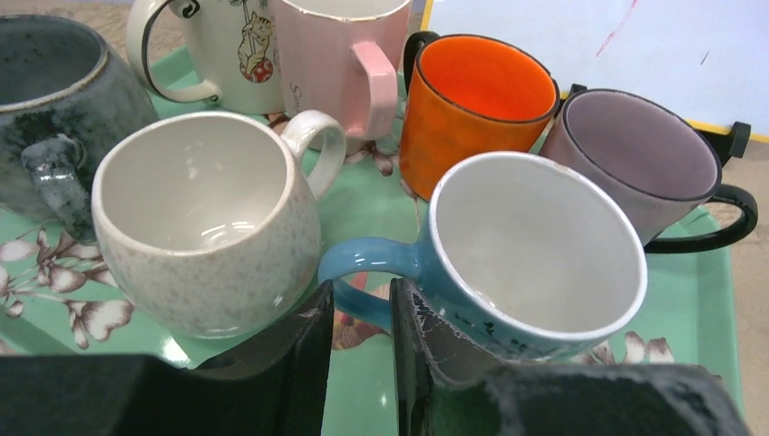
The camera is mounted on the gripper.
[request] What's the distance between the gripper's fingertips and the tray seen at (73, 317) in mm? Leave out the unit.
[reply] 168
[request] What is the lateral distance, with direction, from the gripper tips to the orange mug in mm? Leave out the unit. Count right as positive.
[reply] 75
[request] How far should the end effector advance along its axis to be level with the orange mug in mm? Leave out the unit.
[reply] 170
